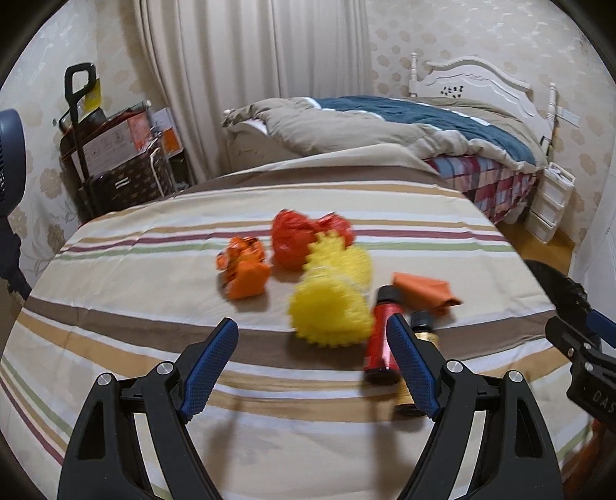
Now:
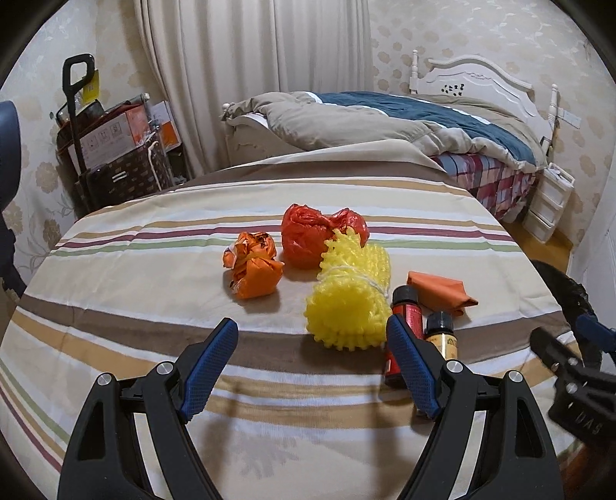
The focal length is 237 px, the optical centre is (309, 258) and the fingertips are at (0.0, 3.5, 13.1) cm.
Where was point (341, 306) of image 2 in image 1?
[320, 304]
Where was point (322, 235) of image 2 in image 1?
[308, 238]
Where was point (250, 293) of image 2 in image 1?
[240, 293]
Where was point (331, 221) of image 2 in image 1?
[317, 225]
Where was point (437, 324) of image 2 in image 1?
[419, 323]
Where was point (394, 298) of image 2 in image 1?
[375, 297]
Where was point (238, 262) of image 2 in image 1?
[230, 265]
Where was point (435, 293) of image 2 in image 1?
[418, 293]
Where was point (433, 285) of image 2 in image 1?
[417, 285]
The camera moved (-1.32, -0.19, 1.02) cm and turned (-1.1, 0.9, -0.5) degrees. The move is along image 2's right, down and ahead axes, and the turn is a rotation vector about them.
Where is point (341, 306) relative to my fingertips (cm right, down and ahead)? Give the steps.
In image 1: (320, 304)
Lens distortion: small
Corrected for the turn = (320, 304) rotated by (1.1, -0.9, 0.5) degrees = (316, 299)
Shift in x = 316 - 341 = -25 px
Pixels from centre = 316 - 309 = 7 px
Depth = (focal length * move right - pixels from centre * move ahead) / shift = (237 * (-1.32) - 7 * 1.02) / (-25) = (-312.84 - 7.14) / (-25) = -319.98 / (-25) = 12.8 cm
Right of the camera = (x - centre x) * depth / focal length = (341 - 309) * 12.8 / 237 = 1.7 cm
Down from the camera = (y - centre y) * depth / focal length = (306 - 258) * 12.8 / 237 = 2.6 cm
From the fingertips = (right, down, depth) - fingertips = (1.7, 2.6, 12.8) - (0.0, 3.5, 13.1) = (1.7, -0.9, -0.3) cm
Is that point where the fingertips would close? yes
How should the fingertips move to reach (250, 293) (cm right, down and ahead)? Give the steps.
In image 1: (240, 293)
Lens distortion: too large to triangulate
Depth by eye ≈ 17.1 cm
Right of the camera ≈ -4.4 cm
Down from the camera ≈ 2.6 cm
From the fingertips = (right, down, depth) - fingertips = (-4.4, 2.6, 17.1) - (0.0, 3.5, 13.1) = (-4.4, -0.9, 4.0) cm
Is that point where the fingertips would close? no
